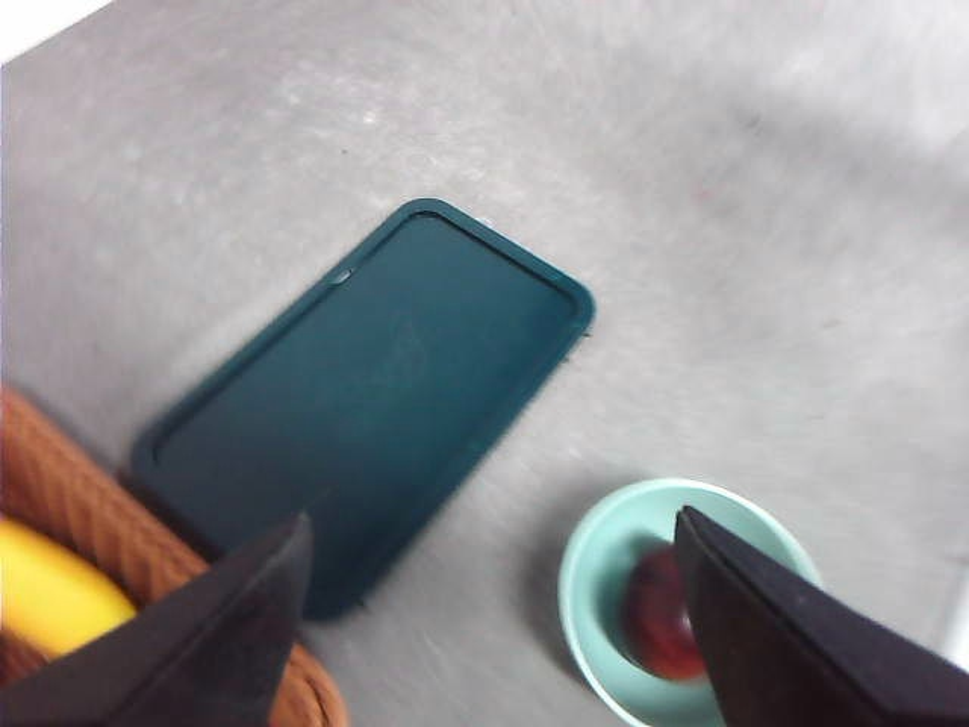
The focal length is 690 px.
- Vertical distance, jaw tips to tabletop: 26cm
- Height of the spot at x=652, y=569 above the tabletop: 5cm
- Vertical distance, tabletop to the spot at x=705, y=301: 0cm
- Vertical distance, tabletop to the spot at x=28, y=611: 5cm
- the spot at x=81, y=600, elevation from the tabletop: 5cm
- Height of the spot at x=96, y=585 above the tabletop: 5cm
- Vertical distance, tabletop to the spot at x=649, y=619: 4cm
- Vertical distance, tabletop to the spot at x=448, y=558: 0cm
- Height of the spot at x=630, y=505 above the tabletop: 3cm
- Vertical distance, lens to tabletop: 38cm
